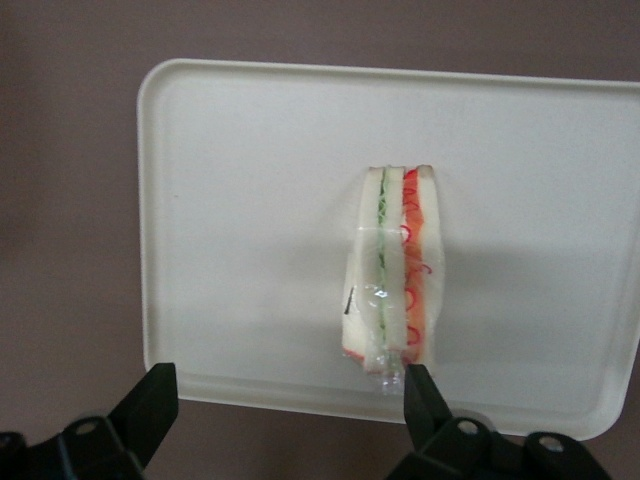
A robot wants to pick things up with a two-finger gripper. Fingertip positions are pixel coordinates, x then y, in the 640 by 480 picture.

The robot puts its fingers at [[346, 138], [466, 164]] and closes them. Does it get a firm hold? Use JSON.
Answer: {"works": false, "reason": "misses"}

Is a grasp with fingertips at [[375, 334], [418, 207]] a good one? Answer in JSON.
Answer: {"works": false, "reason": "finger_hits_object"}

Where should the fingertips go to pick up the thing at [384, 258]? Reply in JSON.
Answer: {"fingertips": [[335, 274], [454, 299]]}

